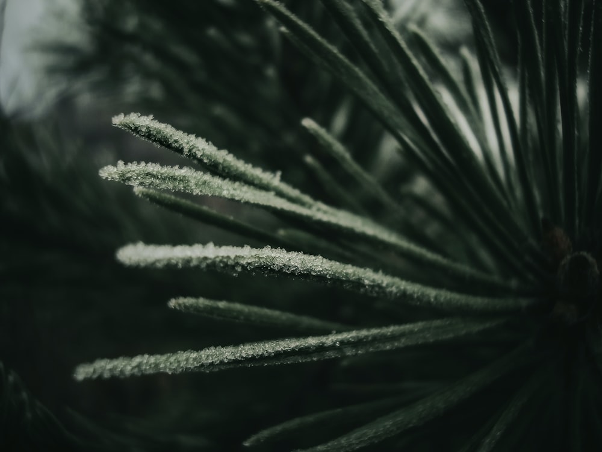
Measured from the camera, the pine needle @ (285, 349) is 7.0cm away.
